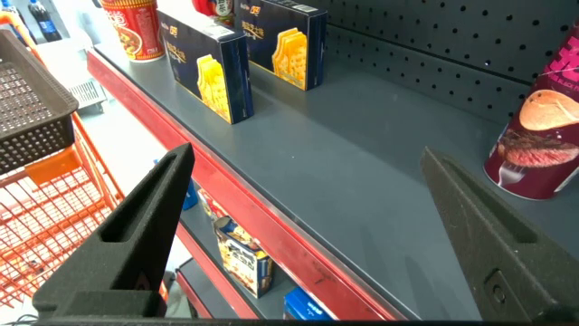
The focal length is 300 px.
**Question:** Pick the farther one: the point at (x=562, y=175) or the point at (x=507, y=104).
**Answer:** point at (x=507, y=104)

**Question:** Pick the farther one: the grey shelf board located at (x=362, y=172) or the point at (x=460, y=52).
**Answer:** point at (x=460, y=52)

**Question:** Pick the farther one: the point at (x=9, y=156) or the point at (x=50, y=296).
**Answer:** point at (x=9, y=156)

**Question:** Pick the farther one: the point at (x=86, y=282) or the point at (x=476, y=71).
**Answer:** point at (x=476, y=71)

